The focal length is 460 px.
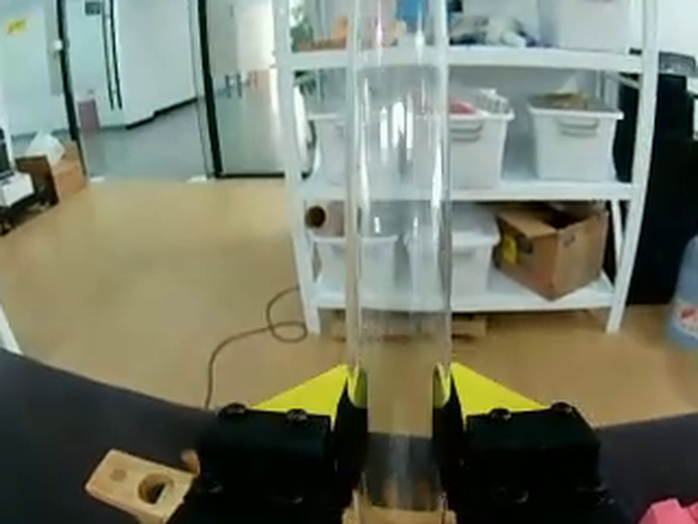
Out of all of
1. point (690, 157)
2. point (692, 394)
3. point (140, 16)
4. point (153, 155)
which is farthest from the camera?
point (153, 155)

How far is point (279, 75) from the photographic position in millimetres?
1304

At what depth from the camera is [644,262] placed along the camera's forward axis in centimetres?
151.4

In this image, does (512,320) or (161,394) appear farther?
(512,320)

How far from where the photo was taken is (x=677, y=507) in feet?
0.663

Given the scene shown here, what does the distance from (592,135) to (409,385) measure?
4.544 feet

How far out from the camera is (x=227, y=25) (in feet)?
9.782

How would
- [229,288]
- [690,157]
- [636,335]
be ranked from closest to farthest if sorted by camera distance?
1. [690,157]
2. [636,335]
3. [229,288]

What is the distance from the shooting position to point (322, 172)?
4.953ft

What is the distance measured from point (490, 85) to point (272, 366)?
132.4cm

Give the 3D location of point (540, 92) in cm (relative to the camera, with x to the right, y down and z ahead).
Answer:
(73.6, -65.2, 158.6)

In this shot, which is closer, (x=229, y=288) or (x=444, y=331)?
(x=444, y=331)

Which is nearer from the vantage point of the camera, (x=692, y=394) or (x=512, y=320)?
(x=692, y=394)

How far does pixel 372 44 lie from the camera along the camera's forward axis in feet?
0.319

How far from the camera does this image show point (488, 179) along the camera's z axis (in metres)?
1.319

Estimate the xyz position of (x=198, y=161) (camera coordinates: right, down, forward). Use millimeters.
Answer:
(-1298, -816, 3728)

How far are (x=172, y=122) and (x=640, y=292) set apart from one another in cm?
371.9

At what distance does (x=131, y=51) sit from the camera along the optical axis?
3.417 metres

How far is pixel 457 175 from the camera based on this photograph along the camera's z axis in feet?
4.336

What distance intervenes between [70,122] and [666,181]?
14.775ft

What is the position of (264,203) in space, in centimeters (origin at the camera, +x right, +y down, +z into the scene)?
(-56.5, -37.8, 299.8)

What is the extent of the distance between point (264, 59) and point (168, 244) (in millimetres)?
1528

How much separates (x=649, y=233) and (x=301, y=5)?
64.20 inches
